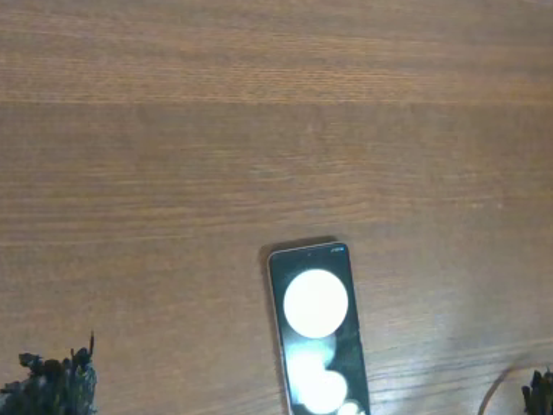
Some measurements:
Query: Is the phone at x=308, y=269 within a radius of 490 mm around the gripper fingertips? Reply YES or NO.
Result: YES
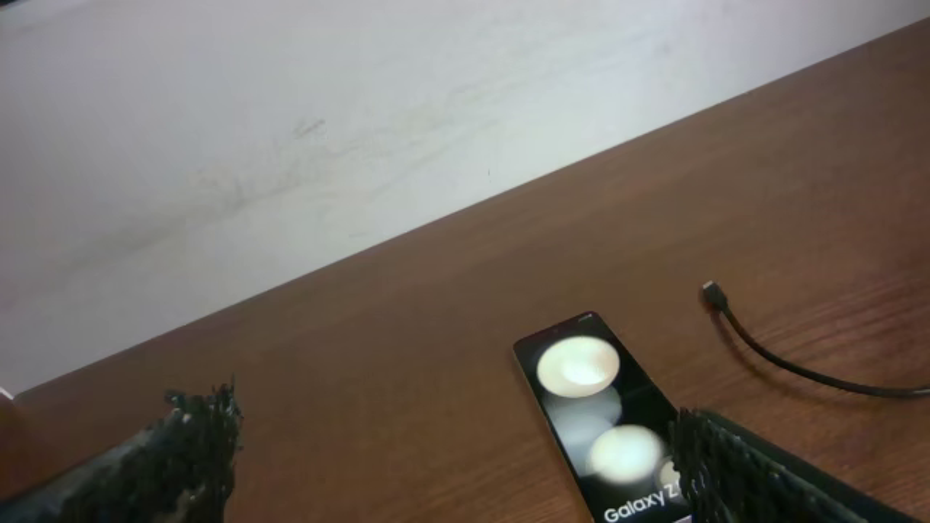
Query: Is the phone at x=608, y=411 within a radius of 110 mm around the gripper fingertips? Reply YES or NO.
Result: NO
